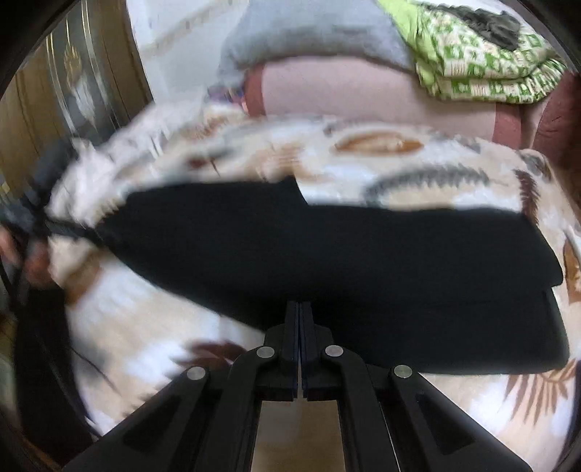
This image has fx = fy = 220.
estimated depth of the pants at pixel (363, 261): 0.15 meters
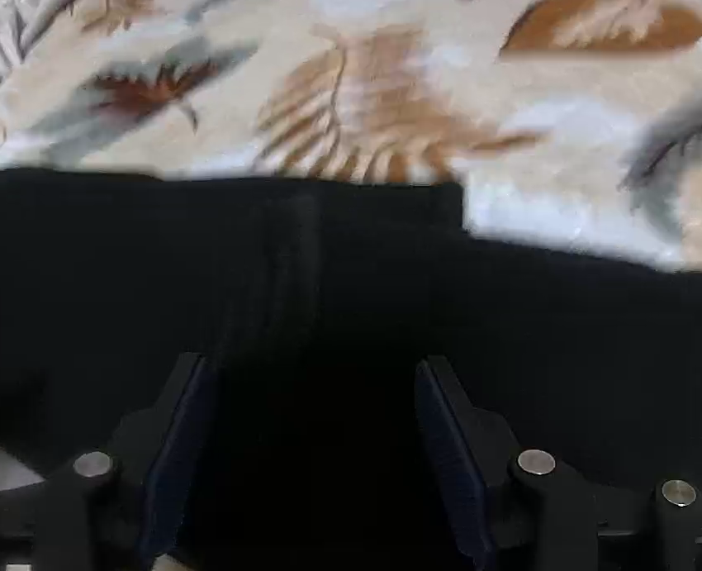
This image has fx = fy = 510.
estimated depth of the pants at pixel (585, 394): 0.14 meters
